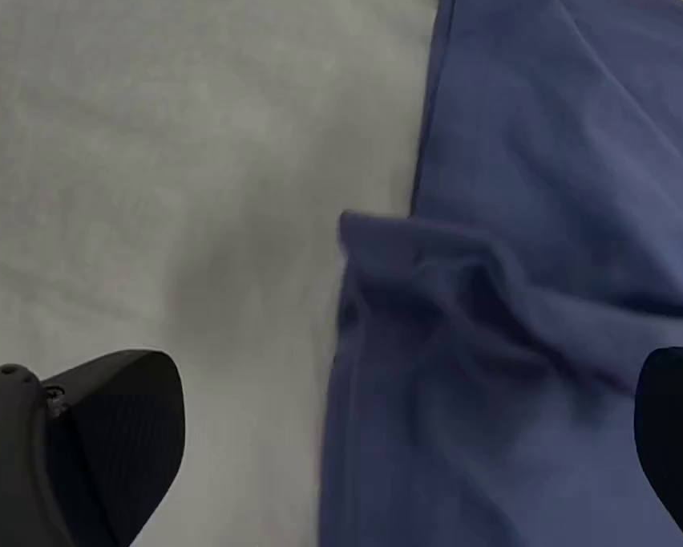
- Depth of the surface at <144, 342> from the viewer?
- 6.2 inches
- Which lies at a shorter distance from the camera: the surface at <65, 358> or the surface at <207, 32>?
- the surface at <65, 358>
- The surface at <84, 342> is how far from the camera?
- 6.2 inches
